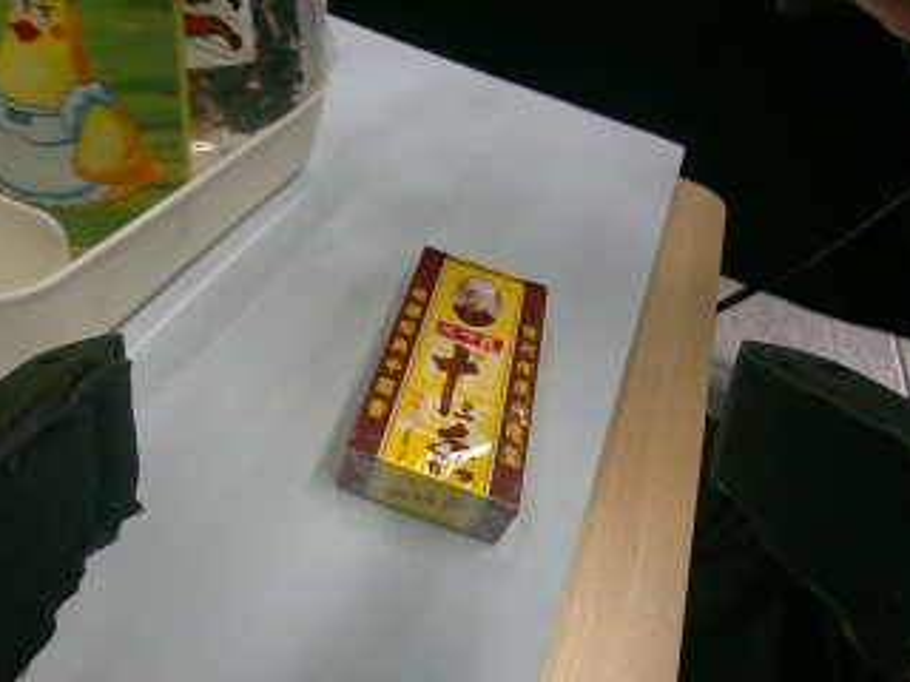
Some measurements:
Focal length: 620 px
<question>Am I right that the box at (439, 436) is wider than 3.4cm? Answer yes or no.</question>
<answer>yes</answer>
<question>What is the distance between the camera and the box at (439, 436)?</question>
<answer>20.7cm</answer>
